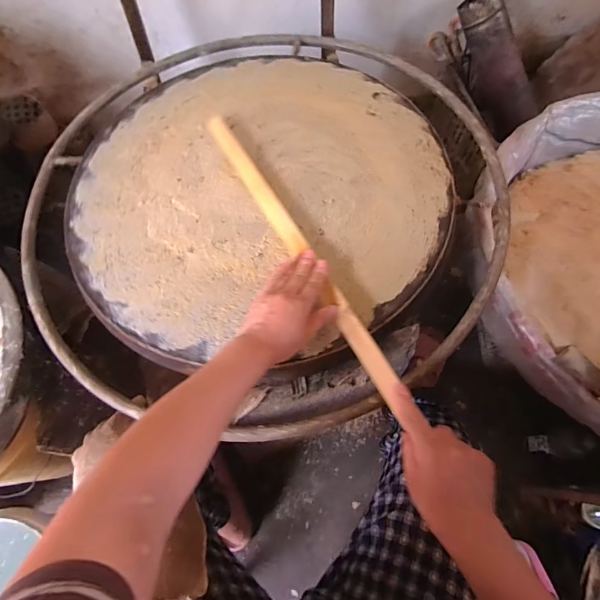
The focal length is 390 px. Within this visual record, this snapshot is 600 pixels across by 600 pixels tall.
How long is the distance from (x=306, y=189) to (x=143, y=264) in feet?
0.946

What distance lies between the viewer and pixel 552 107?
0.863 m

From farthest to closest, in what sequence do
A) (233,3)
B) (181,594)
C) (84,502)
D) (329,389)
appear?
(233,3)
(329,389)
(181,594)
(84,502)

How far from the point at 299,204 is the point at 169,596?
56.2 cm

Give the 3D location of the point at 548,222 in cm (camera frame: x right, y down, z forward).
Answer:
(54.7, -17.2, 86.8)

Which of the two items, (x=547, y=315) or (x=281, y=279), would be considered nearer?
(x=281, y=279)

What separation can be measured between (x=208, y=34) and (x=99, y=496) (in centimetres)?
106.1

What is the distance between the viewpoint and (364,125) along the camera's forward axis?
0.709 metres

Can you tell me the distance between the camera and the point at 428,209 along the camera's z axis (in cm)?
63.1

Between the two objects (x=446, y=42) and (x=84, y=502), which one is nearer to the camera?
(x=84, y=502)

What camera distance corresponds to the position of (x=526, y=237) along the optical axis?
86.0 centimetres

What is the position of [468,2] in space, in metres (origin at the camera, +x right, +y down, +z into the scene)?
(0.417, -0.736, 0.974)

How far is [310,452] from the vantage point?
1.012m

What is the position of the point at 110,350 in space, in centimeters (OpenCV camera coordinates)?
(-47.0, 12.5, 97.9)

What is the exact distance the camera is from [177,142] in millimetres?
712

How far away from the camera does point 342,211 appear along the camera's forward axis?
0.638m

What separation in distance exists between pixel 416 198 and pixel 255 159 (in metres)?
0.279

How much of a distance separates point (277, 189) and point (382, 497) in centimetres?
50.9

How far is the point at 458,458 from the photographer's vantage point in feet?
1.320

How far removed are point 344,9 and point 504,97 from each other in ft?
1.881

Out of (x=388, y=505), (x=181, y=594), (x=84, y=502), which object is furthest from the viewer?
(x=388, y=505)

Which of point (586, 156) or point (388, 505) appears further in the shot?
point (586, 156)

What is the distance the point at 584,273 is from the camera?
2.705ft
